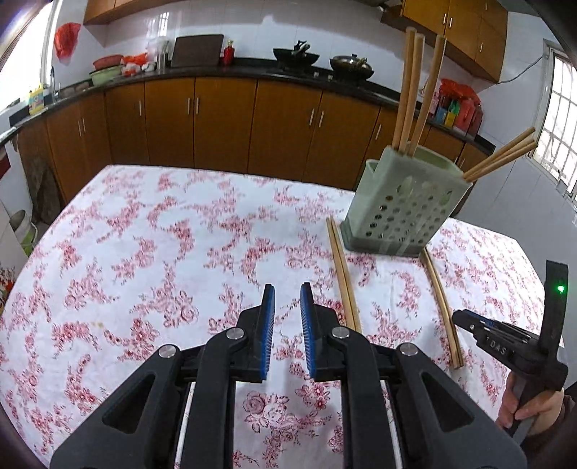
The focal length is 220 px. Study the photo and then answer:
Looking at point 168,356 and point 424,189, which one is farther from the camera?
point 424,189

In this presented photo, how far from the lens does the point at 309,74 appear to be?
1162 millimetres

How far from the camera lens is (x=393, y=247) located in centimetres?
27.9

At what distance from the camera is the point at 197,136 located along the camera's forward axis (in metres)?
1.25

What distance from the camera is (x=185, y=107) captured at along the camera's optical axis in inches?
43.52

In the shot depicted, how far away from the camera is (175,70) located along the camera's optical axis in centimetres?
103.7

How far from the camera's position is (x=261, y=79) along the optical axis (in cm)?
103.3

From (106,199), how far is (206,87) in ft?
3.71

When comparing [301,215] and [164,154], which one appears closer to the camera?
[301,215]

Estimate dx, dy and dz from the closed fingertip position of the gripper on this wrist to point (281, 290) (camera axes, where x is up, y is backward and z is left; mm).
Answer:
(-22, -90, 6)

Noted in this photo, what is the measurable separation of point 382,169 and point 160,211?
0.28 metres

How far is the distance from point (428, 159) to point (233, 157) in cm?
132.3

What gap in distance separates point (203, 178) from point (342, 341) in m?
0.33

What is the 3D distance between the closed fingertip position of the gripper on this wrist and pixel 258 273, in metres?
0.10

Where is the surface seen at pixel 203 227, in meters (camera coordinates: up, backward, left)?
(0.008, -0.262, 0.104)

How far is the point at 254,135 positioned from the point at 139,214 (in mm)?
1174

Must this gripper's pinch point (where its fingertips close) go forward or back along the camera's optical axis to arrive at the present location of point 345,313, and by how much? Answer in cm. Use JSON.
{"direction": "forward", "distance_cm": 7.9}

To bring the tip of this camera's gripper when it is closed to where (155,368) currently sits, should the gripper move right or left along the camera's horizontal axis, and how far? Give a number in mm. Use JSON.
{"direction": "left", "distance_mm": 44}

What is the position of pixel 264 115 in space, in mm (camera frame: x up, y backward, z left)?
(708, -1185, 136)

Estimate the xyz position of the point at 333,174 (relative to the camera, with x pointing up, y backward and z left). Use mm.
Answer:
(414, -1468, -315)

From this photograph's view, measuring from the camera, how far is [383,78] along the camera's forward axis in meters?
1.40

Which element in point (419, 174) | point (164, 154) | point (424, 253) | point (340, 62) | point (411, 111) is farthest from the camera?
point (164, 154)

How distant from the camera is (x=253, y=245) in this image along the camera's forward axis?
25.7 centimetres

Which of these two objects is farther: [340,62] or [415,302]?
[340,62]

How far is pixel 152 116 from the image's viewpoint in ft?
3.65

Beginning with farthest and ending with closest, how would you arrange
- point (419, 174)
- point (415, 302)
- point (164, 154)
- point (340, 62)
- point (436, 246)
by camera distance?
1. point (164, 154)
2. point (340, 62)
3. point (436, 246)
4. point (415, 302)
5. point (419, 174)

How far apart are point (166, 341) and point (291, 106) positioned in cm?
130.6
